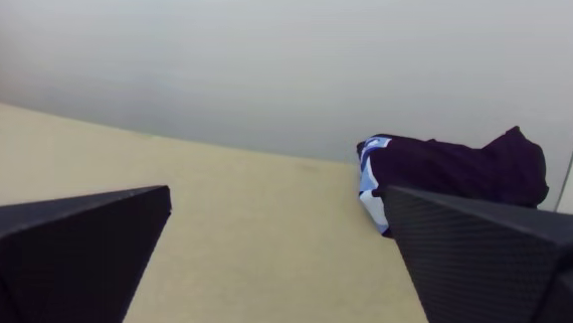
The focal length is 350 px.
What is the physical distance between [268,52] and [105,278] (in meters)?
0.622

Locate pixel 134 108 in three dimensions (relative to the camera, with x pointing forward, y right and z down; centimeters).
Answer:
(73.6, -35.1, -11.4)

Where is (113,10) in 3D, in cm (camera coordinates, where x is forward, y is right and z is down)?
(66.6, -40.2, -33.4)

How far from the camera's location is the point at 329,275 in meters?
0.305

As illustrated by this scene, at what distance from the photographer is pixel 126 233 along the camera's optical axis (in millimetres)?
80

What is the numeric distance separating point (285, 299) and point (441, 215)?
222mm

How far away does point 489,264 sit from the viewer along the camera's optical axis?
0.195ft

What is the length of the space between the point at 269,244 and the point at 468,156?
28.3 cm

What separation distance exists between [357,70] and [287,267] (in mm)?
436

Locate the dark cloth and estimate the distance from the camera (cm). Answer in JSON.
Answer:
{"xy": [461, 168], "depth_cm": 39.5}

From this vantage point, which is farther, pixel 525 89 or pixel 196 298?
pixel 525 89

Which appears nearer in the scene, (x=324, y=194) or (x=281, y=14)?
(x=324, y=194)

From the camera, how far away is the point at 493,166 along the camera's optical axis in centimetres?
39.5

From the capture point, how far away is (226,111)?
27.52 inches

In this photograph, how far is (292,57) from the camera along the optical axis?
25.21 inches

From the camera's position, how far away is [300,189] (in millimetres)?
465

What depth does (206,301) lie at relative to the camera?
0.258m
